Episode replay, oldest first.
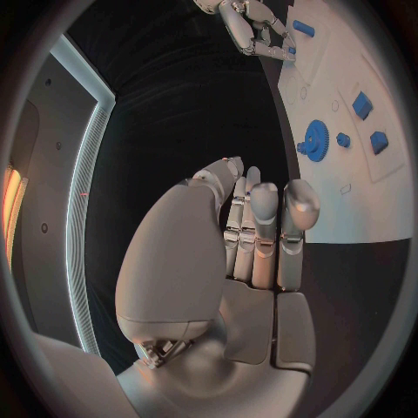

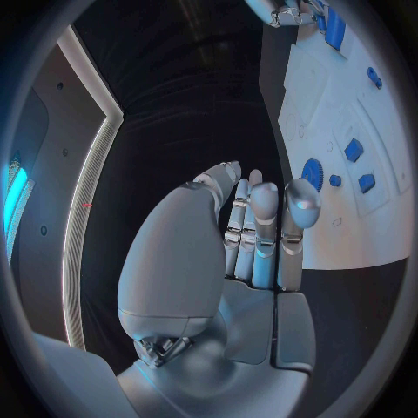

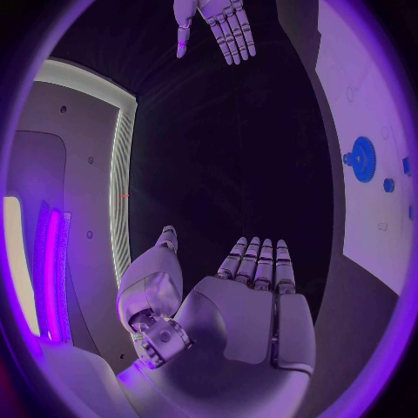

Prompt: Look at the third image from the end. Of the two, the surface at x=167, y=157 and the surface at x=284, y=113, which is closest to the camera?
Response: the surface at x=284, y=113

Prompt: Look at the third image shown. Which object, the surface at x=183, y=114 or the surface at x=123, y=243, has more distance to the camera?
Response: the surface at x=123, y=243

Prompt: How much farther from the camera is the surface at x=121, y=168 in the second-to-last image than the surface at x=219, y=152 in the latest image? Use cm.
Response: 23.7 cm

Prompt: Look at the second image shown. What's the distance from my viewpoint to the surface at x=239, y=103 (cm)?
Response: 81.7 cm

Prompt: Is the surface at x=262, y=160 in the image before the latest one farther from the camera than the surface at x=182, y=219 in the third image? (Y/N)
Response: N

